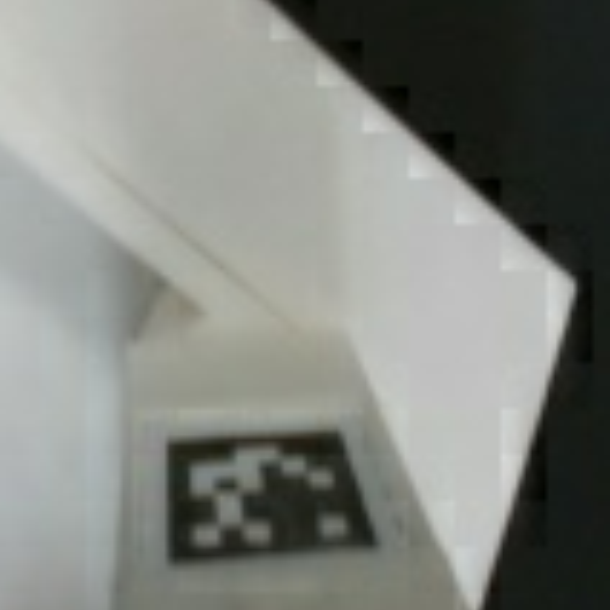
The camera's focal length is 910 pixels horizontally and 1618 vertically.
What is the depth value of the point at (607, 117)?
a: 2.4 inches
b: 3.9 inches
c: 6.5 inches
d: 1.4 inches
c
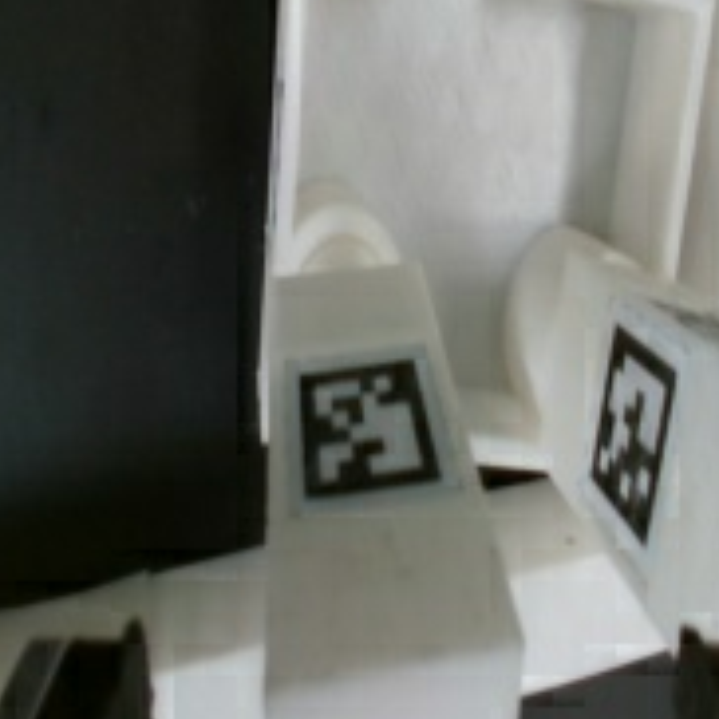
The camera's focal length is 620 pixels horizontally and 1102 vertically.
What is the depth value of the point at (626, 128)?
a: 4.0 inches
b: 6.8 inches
b
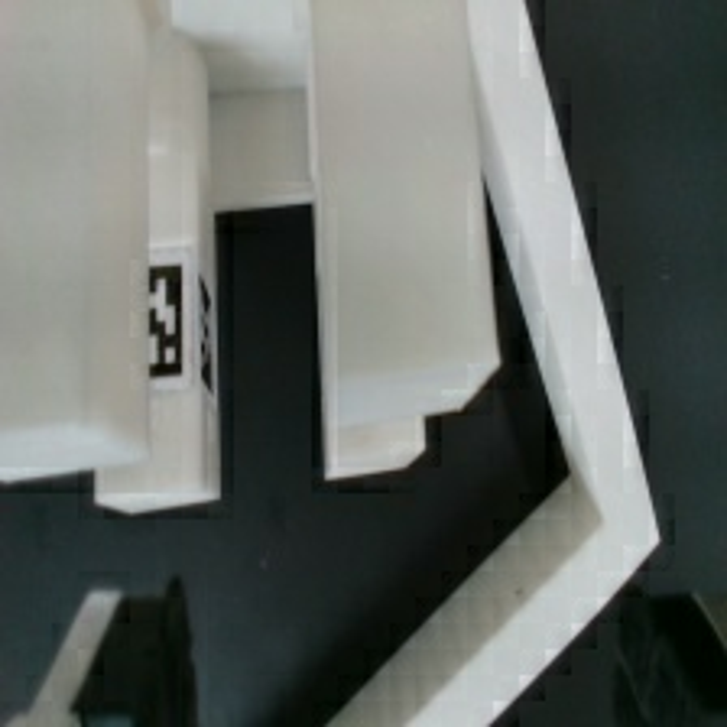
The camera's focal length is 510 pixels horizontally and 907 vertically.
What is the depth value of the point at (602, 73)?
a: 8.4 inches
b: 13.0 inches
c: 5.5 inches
a
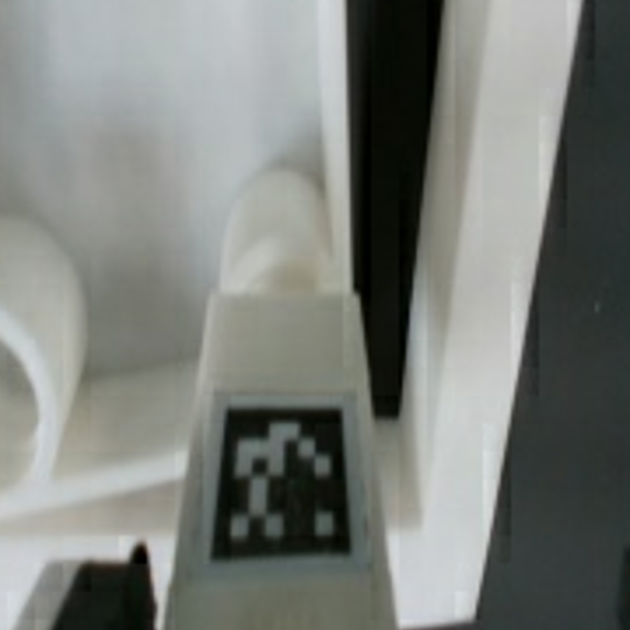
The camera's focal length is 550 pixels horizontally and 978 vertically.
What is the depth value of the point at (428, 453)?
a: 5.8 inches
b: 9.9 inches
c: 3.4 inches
a
